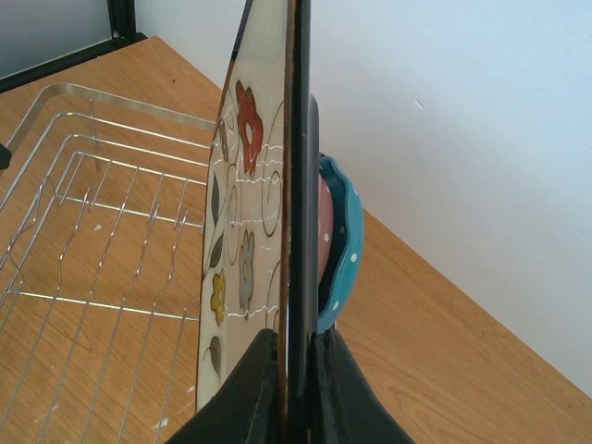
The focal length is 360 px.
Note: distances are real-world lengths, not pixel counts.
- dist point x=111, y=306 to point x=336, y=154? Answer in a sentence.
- I'd say 0.341m.
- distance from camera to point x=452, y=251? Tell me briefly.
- 0.500m, roughly.
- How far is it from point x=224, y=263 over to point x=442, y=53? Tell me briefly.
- Approximately 0.312m.
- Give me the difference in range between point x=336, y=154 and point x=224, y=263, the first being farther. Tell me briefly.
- 0.338m more distance.
